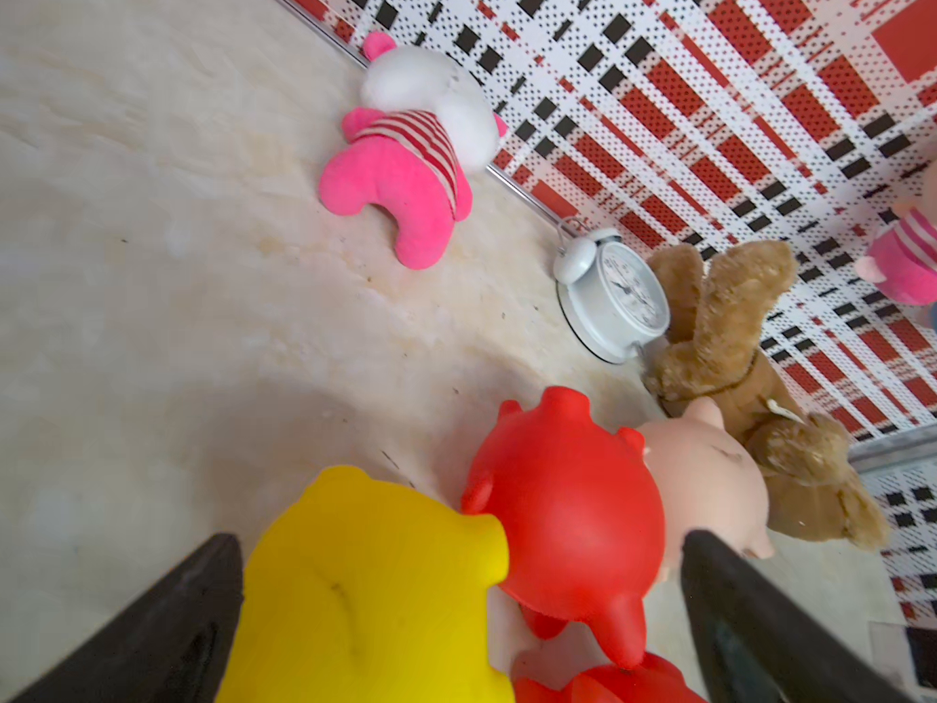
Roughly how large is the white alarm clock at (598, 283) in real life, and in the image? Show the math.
True size ≈ 11.7 cm
Opposite edges: (568, 243), (645, 343)
Size in pixels = √((645 − 568)² + (343 − 243)²) = 126 px
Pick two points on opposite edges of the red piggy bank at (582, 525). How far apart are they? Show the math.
True size ≈ 11.1 cm
Opposite edges: (461, 500), (664, 542)
Size in pixels = √((664 − 461)² + (542 − 500)²) = 207 px
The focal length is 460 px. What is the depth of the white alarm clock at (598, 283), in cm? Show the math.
Distance from the camera = focal length × true size ÷ size in pixels = 460 × 11.7 ÷ 126 = 42.7 cm
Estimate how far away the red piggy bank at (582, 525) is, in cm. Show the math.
Distance from the camera = focal length × true size ÷ size in pixels = 460 × 11.1 ÷ 207 = 24.7 cm
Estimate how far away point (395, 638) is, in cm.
14.8
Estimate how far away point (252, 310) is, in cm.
27.6
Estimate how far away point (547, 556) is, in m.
0.23
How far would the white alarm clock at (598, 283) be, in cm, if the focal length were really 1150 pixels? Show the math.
Distance from the camera = focal length × true size ÷ size in pixels = 1150 × 11.7 ÷ 126 = 106.8 cm
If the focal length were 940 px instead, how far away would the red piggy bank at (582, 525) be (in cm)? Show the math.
Distance from the camera = focal length × true size ÷ size in pixels = 940 × 11.1 ÷ 207 = 50.4 cm
